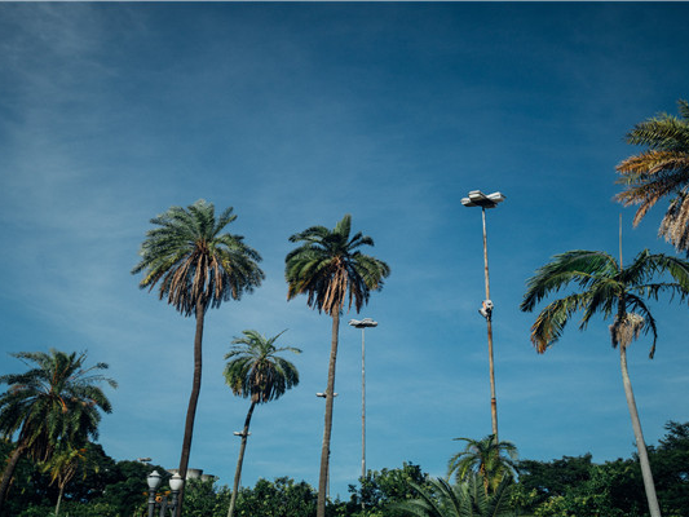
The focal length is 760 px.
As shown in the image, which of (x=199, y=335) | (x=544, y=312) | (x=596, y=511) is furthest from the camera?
(x=596, y=511)

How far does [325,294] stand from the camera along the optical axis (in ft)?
152

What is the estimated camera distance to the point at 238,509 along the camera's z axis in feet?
176

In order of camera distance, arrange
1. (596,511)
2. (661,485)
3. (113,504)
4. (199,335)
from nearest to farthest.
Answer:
(199,335), (596,511), (661,485), (113,504)

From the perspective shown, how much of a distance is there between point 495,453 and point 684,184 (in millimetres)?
14335

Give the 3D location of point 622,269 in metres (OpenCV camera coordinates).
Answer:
(10.83, 0.43, 29.69)

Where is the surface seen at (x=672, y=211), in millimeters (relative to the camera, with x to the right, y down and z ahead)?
(10806, -1552, 25092)

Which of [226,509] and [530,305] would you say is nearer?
[530,305]

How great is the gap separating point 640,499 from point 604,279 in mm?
43671

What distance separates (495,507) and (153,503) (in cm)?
1229

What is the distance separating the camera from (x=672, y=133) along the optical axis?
955 inches

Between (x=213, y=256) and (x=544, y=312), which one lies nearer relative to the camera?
(x=544, y=312)

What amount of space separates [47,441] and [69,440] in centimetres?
144

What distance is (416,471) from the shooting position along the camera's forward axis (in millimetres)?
46896

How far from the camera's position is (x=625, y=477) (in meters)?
63.7

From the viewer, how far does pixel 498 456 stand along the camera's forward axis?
109ft

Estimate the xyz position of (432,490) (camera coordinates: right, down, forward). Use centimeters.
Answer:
(361, 954, 3120)

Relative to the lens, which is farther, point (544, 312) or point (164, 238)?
point (164, 238)

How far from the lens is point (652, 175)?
2543 cm

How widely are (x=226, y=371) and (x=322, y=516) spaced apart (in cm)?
2152

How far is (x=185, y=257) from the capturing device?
46050mm

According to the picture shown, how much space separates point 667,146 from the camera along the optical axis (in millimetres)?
24714

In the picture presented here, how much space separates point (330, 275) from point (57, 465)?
1236 inches
